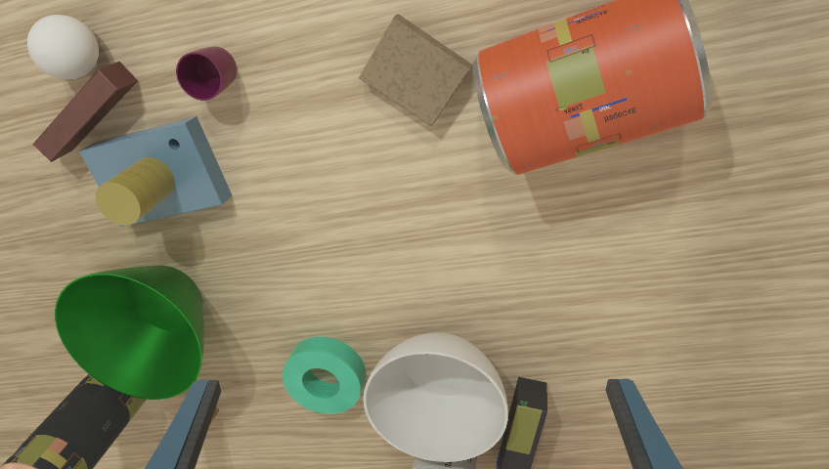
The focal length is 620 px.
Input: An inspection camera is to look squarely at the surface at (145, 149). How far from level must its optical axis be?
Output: 90°.
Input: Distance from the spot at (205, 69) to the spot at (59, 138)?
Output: 4.7 inches.
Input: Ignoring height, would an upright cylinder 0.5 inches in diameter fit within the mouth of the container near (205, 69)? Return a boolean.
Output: True
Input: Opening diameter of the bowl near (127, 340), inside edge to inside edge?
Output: 4.5 inches.
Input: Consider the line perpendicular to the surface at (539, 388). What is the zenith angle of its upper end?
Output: 90°.
